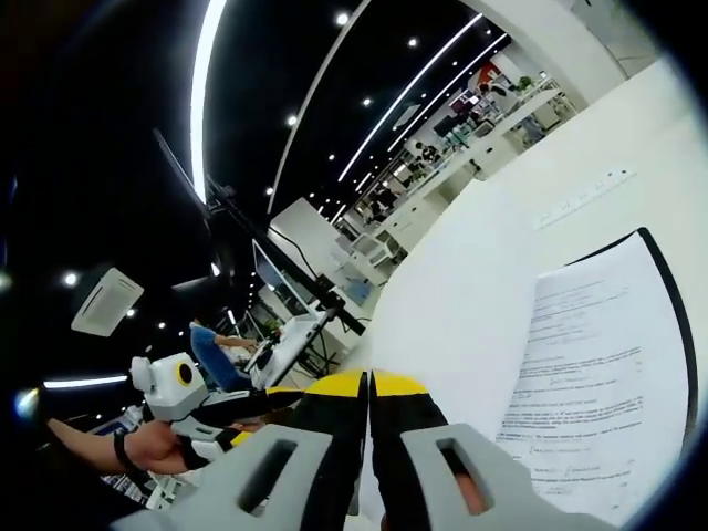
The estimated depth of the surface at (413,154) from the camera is 210.1 in.
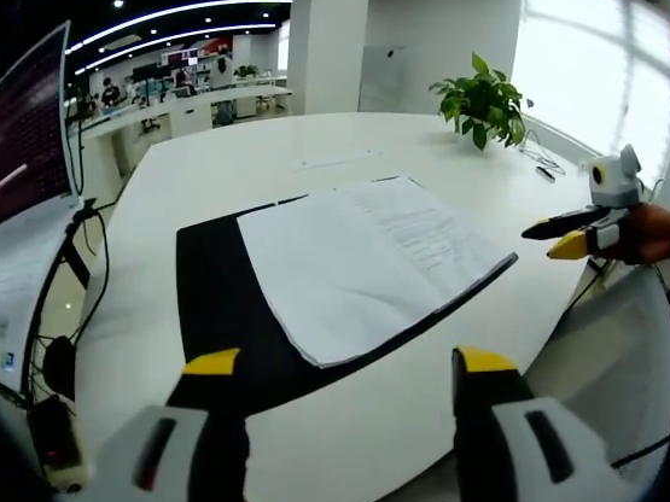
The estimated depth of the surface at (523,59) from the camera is 54.0 in.
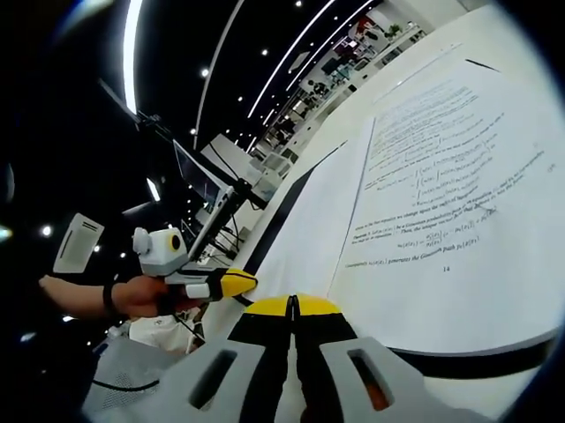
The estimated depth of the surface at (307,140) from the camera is 103.3 in.
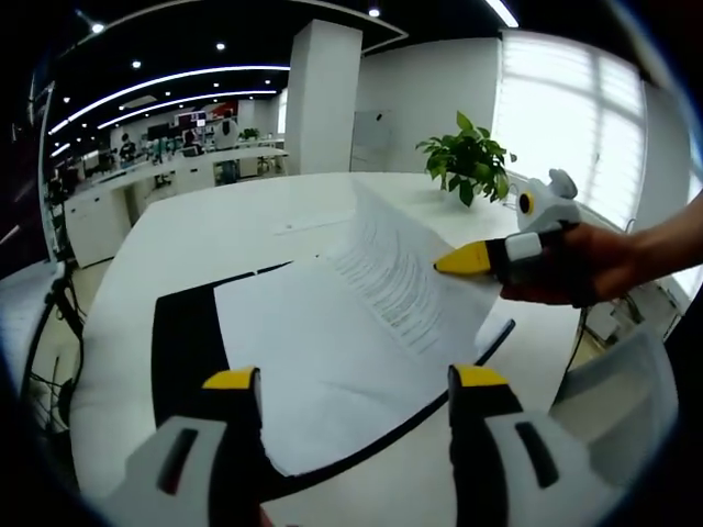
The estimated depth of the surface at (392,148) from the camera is 116.1 in.
